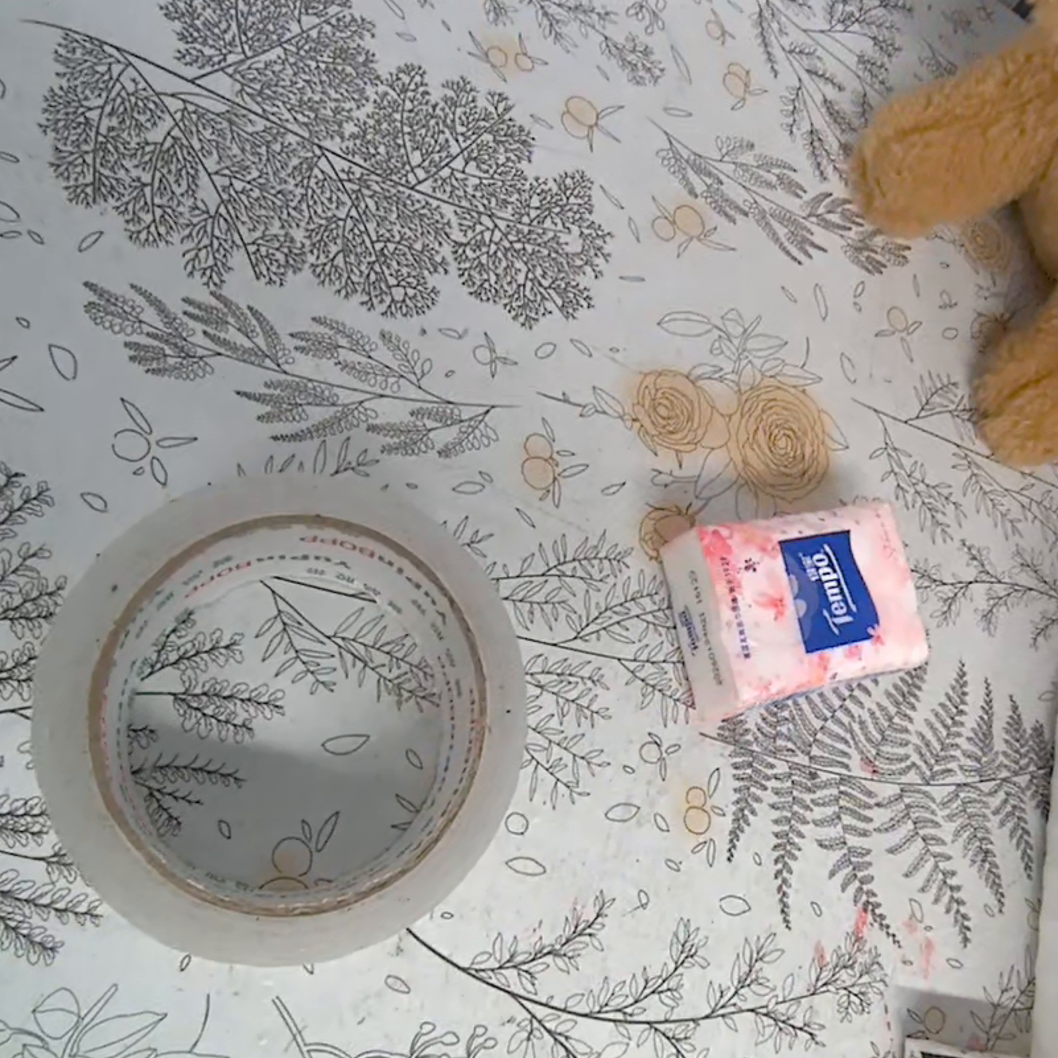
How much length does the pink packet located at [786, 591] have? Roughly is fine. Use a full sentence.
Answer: Taking its longest dimension, the pink packet located at [786, 591] measures about 3 in.
